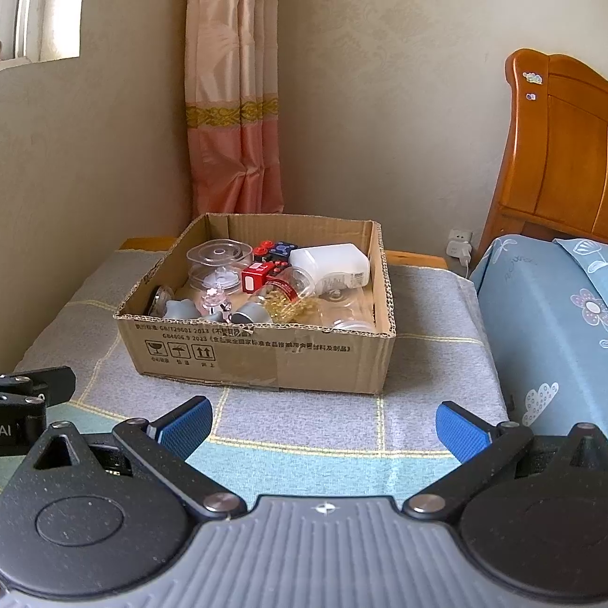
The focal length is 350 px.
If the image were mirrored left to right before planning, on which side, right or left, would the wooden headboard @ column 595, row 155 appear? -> left
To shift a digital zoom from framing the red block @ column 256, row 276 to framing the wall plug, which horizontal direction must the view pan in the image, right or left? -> right
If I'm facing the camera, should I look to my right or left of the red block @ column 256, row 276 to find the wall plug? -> left
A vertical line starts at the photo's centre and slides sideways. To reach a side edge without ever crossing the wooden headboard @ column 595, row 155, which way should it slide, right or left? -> left
